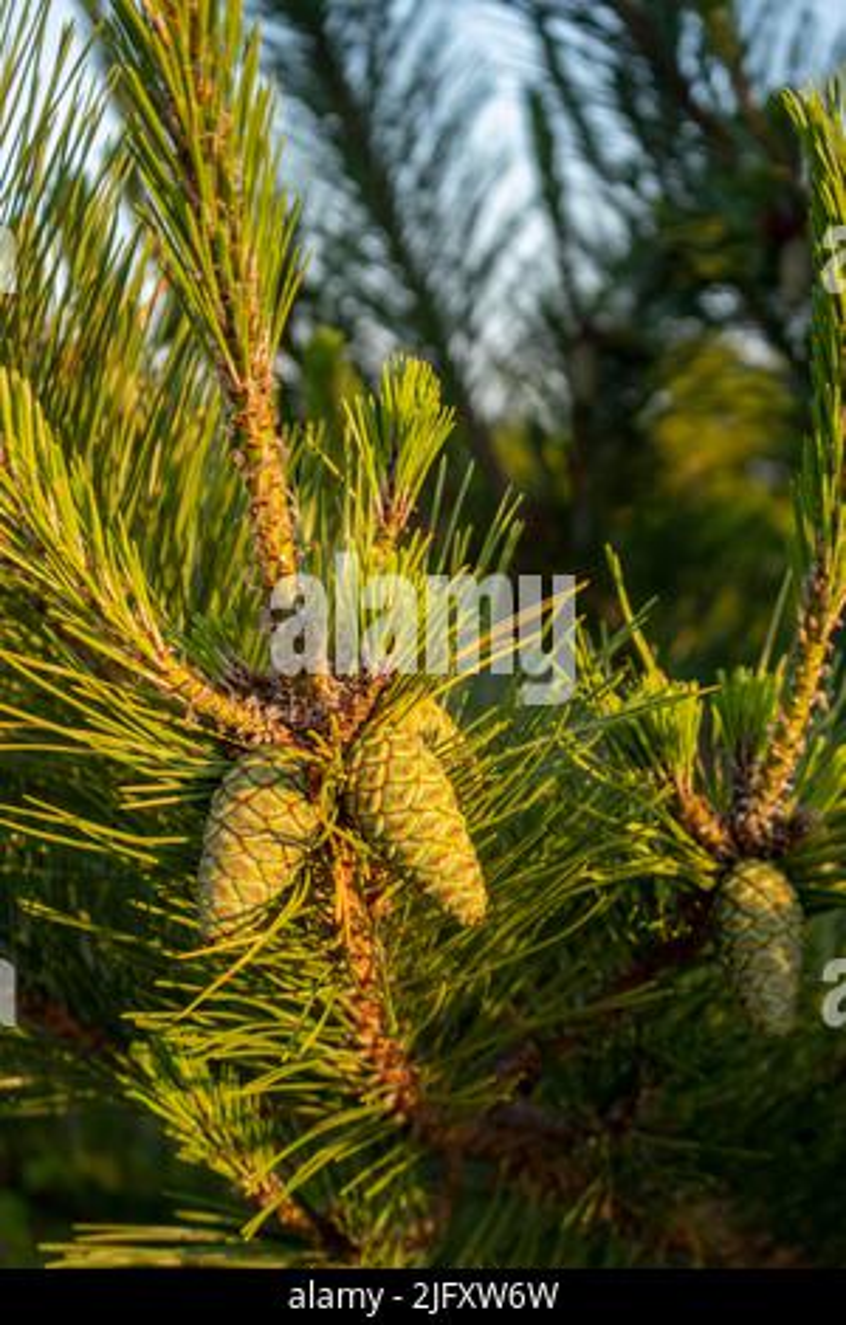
does the green pine cone located at x=415, y=816 exceed 60 cm in distance from the camera
Answer yes or no. Yes.
How far from the camera would you say the point at x=771, y=802 is? [cm] Just the number. 88.8
Camera-to-point at x=827, y=1137 range? [cm] Just the number. 109.4
The point at x=195, y=221 — depth? [cm] Just the number. 74.2
Tell me how far into the scene the point at x=86, y=379 sits, measured from the camera. [cm] Just the number. 91.8
